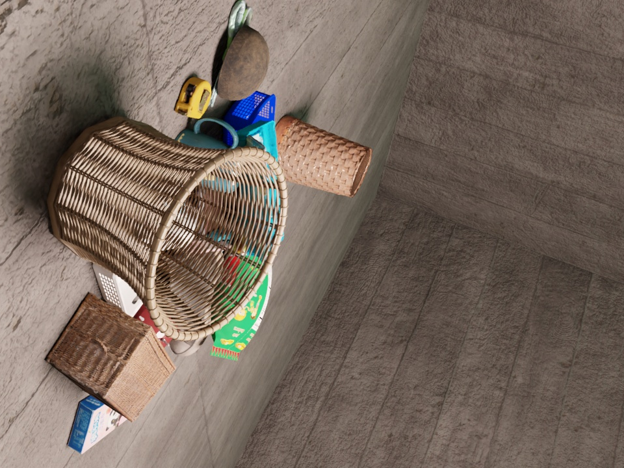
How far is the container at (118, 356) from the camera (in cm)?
89.4
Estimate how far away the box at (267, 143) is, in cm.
100.2
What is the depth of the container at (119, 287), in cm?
88.0
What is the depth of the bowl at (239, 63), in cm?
97.3
